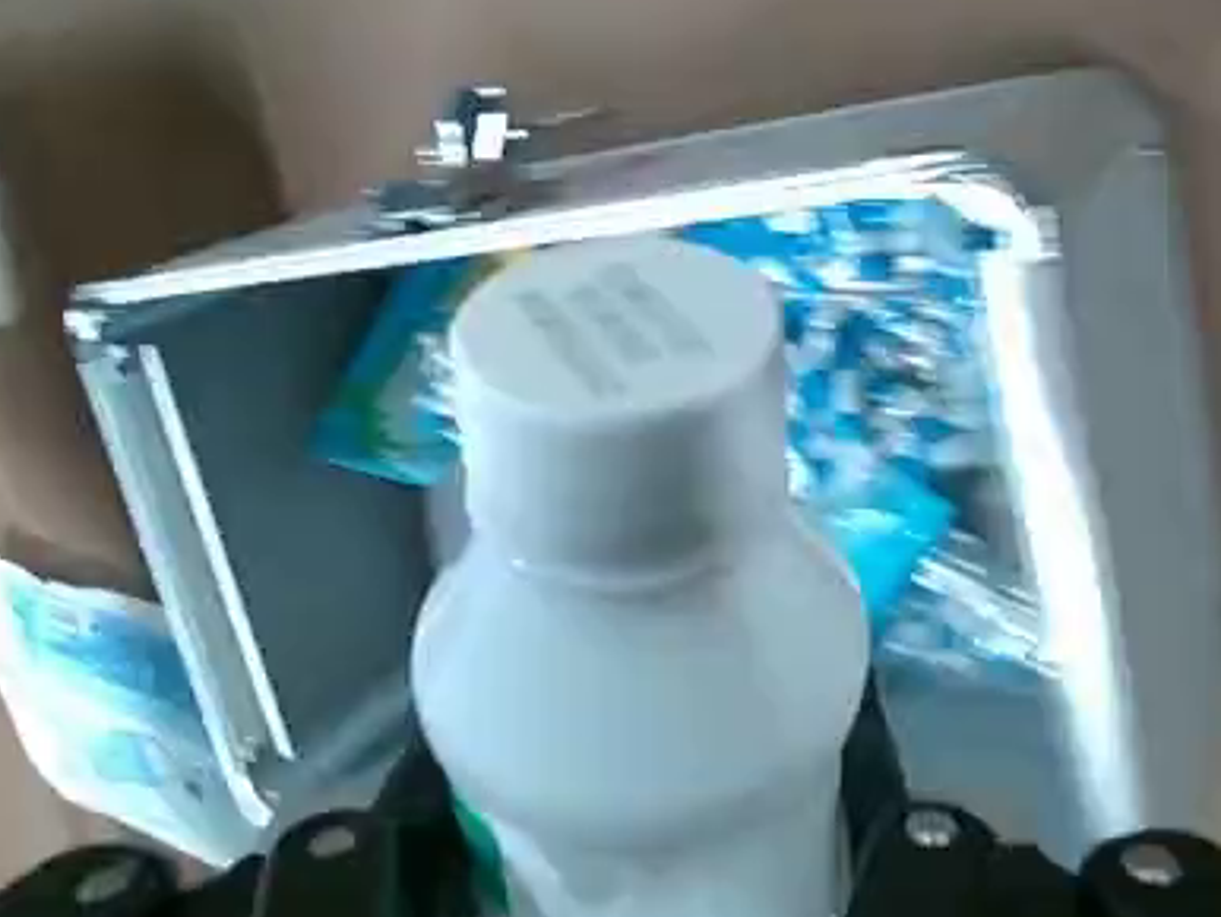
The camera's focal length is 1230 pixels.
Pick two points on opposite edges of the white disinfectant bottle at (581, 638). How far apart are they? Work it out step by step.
Actual span ~ 4.3 cm
Edges: (415, 638), (868, 638)
Span in pixels = 868 - 415 = 453 px
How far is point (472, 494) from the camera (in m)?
0.11
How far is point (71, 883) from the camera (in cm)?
9.9
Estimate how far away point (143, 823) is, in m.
0.59
